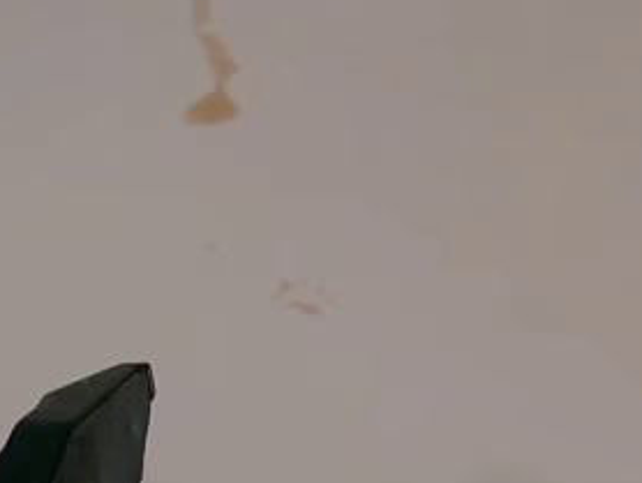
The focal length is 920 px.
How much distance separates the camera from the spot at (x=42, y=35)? 12.0 inches
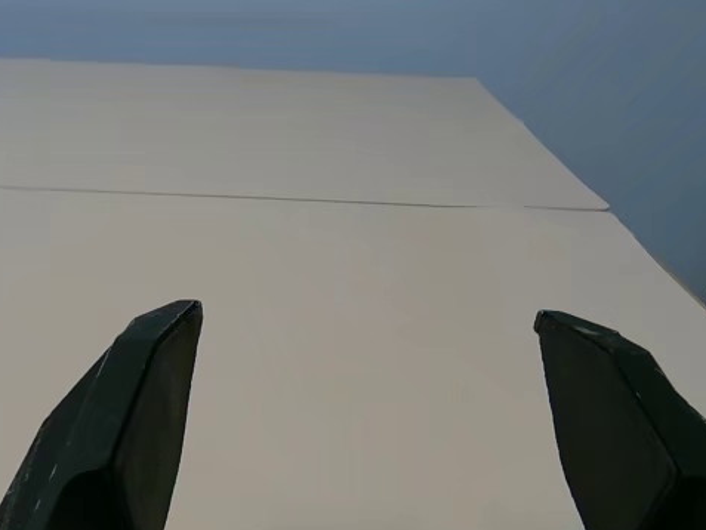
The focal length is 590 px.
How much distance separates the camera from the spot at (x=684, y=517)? 3.1 inches
